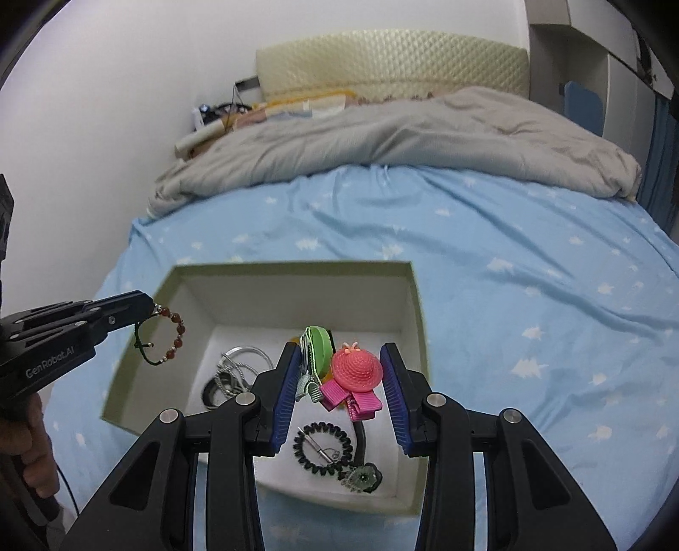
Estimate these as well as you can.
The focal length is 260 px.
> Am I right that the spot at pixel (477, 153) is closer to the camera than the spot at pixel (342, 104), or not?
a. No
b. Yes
b
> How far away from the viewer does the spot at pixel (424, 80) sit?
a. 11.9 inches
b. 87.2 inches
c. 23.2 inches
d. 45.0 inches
d
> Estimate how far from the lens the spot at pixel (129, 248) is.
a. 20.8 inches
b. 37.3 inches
a
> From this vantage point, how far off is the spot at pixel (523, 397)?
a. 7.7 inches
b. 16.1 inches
a
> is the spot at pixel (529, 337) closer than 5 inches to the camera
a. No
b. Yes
a
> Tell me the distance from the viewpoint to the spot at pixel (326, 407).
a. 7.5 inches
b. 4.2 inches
b
